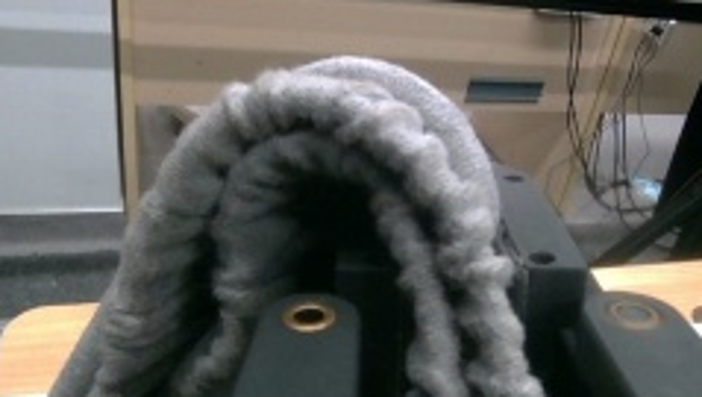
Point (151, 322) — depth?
approx. 0.09 m

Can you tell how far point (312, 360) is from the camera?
approx. 0.07 m

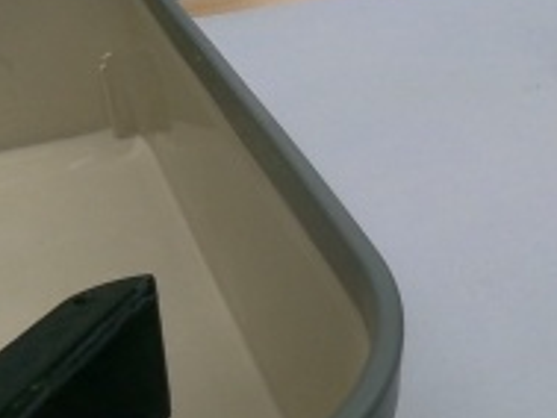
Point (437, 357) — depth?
approx. 0.20 m

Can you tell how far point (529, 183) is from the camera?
approx. 0.27 m

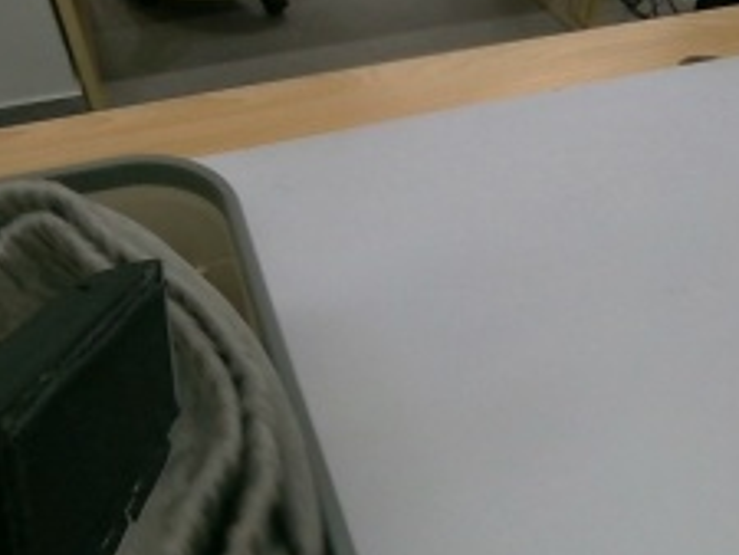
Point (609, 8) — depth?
approx. 1.72 m

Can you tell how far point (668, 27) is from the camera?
approx. 0.55 m

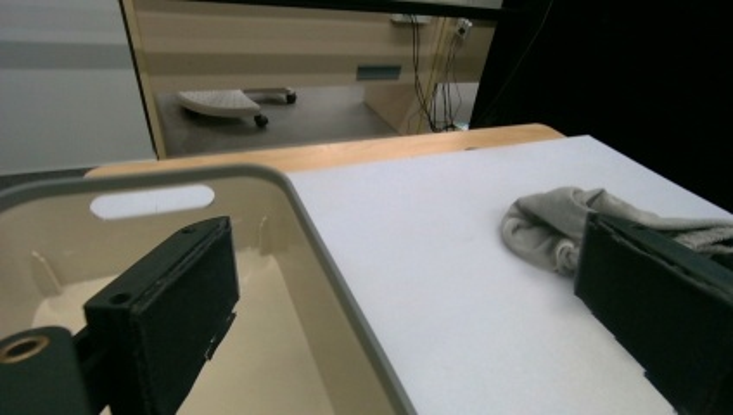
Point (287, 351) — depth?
approx. 0.27 m

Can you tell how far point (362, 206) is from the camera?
approx. 0.43 m

